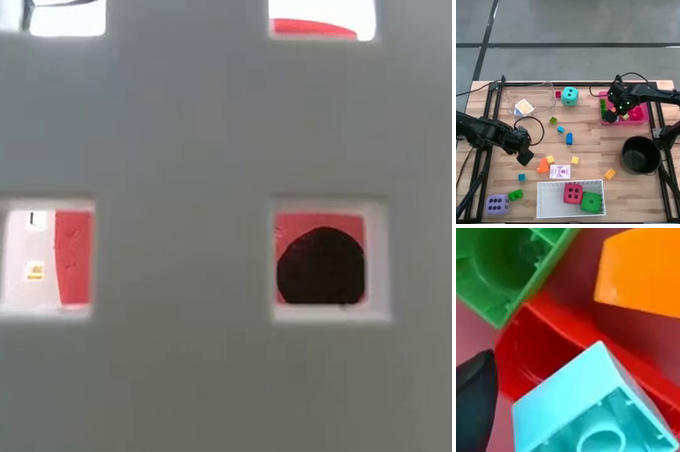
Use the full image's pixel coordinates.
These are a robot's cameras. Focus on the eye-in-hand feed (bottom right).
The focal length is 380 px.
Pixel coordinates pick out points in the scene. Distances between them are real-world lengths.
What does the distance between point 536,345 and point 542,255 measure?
0.030 meters

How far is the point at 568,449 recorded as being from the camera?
10.3 centimetres

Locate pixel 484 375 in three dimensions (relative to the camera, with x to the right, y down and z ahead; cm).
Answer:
(-2.0, 0.8, 9.5)

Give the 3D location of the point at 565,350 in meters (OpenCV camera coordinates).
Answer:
(-0.001, 0.003, 0.124)

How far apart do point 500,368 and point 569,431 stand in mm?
34

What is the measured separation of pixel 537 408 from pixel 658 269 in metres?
0.052

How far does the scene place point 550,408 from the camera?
98mm

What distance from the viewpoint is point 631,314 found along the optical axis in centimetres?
14.9

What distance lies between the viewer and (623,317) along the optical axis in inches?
5.90

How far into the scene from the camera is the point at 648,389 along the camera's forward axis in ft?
0.383

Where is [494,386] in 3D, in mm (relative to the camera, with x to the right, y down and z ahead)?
(-19, 12, 103)

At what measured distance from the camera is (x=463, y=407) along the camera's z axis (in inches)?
3.30

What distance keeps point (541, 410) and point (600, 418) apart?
16 mm

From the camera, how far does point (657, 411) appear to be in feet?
0.344

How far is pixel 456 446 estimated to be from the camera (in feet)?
0.266

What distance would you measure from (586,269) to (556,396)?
0.063 meters

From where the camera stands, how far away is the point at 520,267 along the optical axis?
0.131 meters

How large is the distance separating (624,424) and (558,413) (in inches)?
0.71
